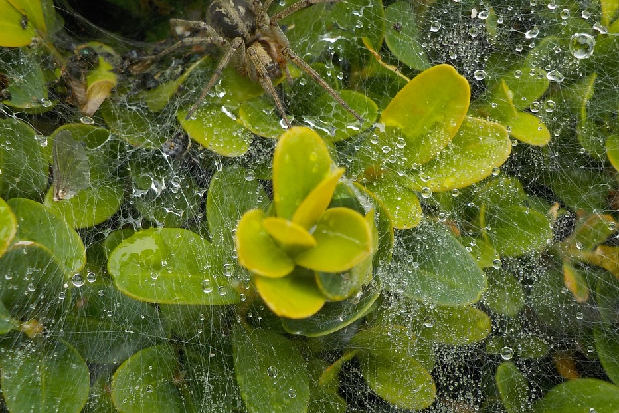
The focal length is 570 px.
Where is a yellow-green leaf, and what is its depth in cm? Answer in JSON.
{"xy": [430, 102], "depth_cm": 8.9}
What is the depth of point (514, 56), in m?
0.109
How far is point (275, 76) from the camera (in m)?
0.102
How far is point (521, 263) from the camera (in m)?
0.101
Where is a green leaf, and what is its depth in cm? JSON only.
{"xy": [171, 268], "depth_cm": 8.1}
